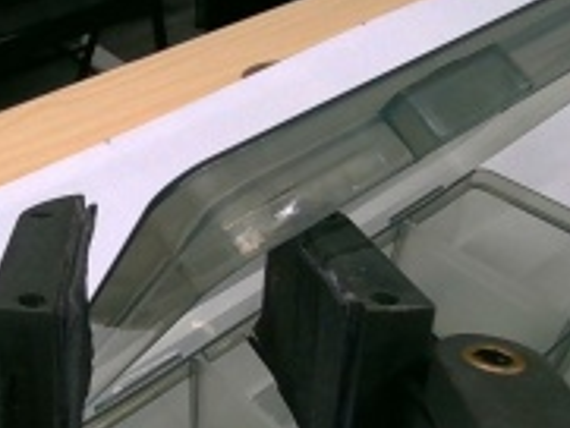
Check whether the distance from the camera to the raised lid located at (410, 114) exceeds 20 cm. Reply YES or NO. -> NO.
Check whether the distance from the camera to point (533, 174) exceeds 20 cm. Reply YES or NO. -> YES.
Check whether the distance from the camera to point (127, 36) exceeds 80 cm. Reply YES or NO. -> YES.
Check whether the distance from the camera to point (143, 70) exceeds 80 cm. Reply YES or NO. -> NO.
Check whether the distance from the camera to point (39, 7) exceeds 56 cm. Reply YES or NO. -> YES.
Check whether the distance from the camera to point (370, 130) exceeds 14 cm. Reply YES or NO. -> NO.
